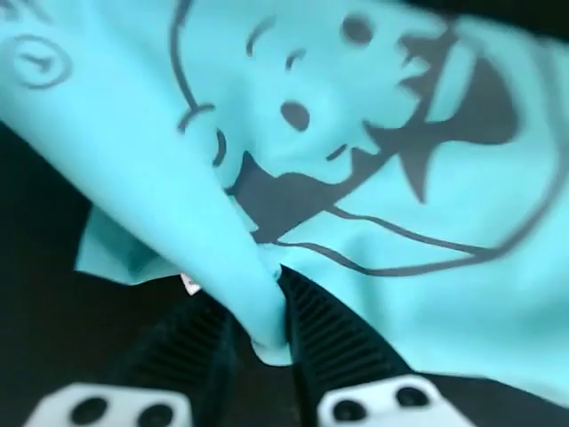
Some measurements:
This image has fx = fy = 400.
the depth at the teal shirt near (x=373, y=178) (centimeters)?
About 15 cm.
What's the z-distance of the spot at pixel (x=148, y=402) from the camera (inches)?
It's roughly 3 in from the lens.
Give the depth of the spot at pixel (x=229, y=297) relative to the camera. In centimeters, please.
11 cm or so.
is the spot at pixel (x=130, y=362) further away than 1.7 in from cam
Yes
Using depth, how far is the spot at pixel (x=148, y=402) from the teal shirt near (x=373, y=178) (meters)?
It comes to 0.11 m.
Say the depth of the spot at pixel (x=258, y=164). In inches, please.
Looks like 6 in.
